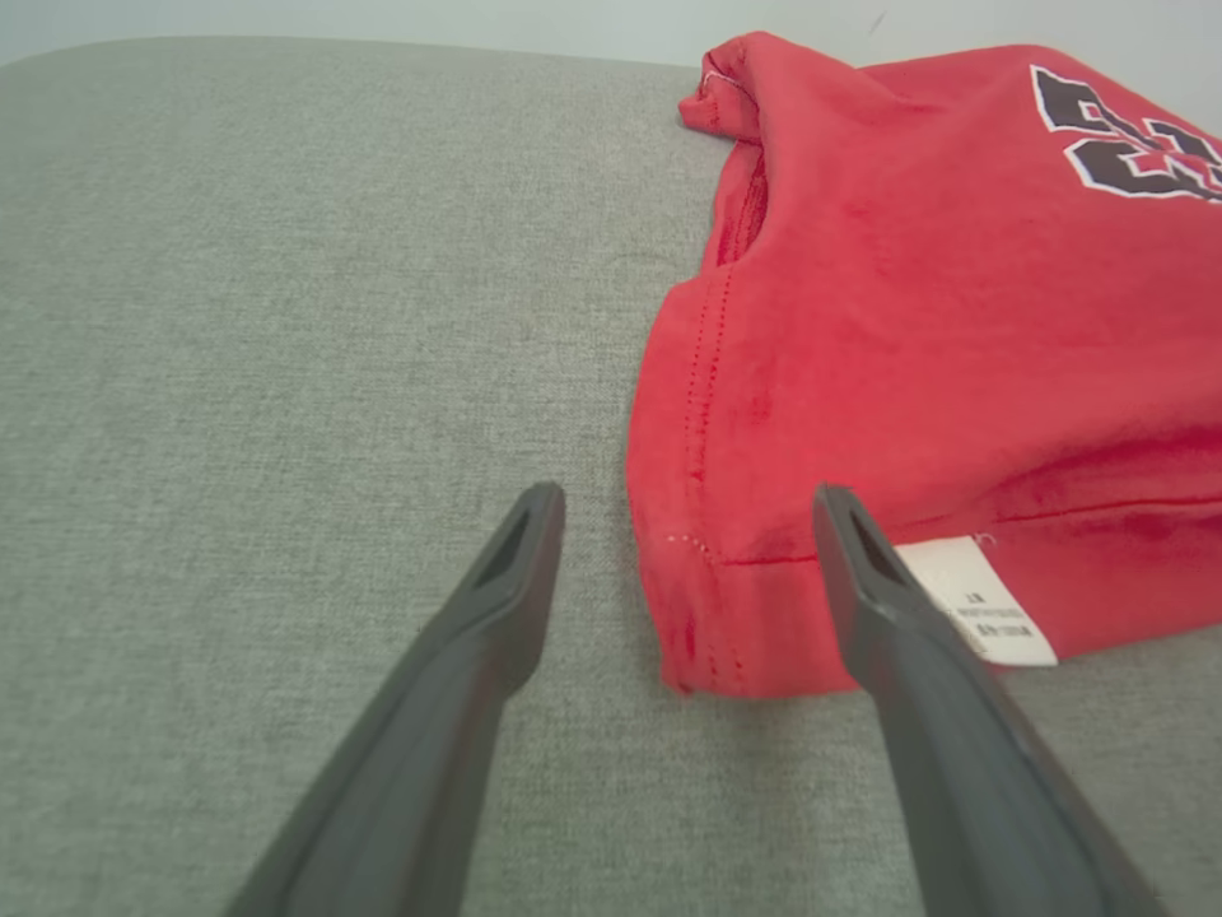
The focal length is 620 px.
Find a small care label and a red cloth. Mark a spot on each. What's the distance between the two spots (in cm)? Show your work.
Small care label: pixel (950, 568), depth ≈ 13.2 cm
Red cloth: pixel (1029, 322), depth ≈ 17.6 cm
Difference across the image ≈ 7.8 cm
Depth difference = 17.6 - 13.2 = 4.4 cm
Total distance = √(difference across the image² + depth difference²) = √(7.8² + 4.4²) = 9.0 cm
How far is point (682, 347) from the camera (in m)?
0.16
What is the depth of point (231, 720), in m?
0.11
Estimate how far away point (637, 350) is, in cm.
17.2
